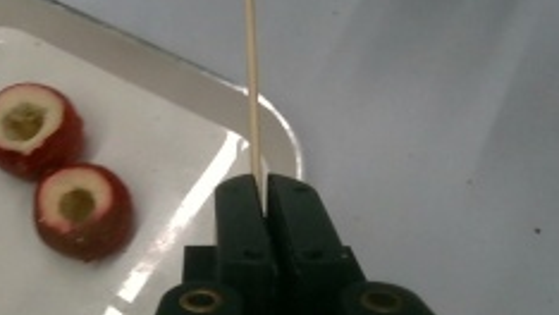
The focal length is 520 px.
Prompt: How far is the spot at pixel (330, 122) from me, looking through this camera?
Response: 0.186 meters

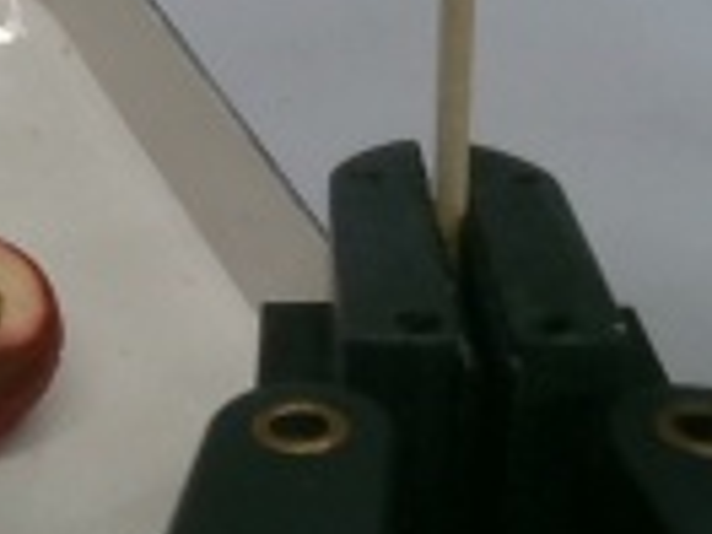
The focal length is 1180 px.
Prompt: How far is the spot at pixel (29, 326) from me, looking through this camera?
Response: 0.155 meters

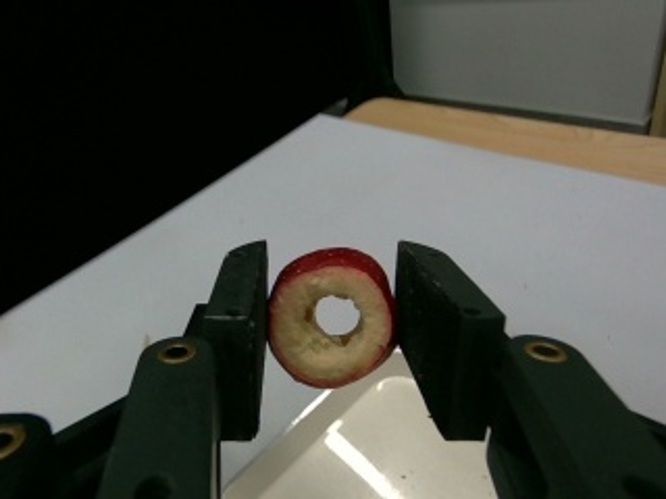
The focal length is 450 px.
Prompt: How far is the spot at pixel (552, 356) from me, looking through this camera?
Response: 0.071 meters

